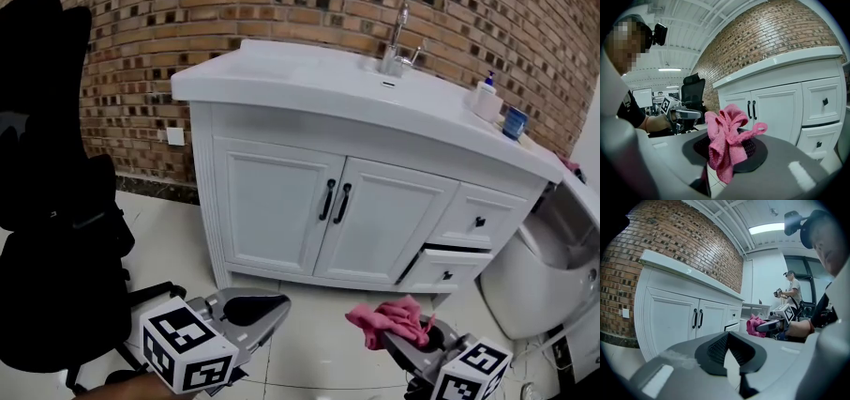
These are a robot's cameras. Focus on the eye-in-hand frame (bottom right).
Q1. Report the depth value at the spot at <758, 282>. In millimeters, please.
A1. 1599mm

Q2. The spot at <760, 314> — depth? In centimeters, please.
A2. 101.7cm

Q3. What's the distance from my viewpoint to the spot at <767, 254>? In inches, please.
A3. 59.5in

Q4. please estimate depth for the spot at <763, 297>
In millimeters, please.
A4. 1474mm

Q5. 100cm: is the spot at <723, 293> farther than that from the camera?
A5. no

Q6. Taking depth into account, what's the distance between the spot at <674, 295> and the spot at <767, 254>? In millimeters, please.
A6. 2701mm

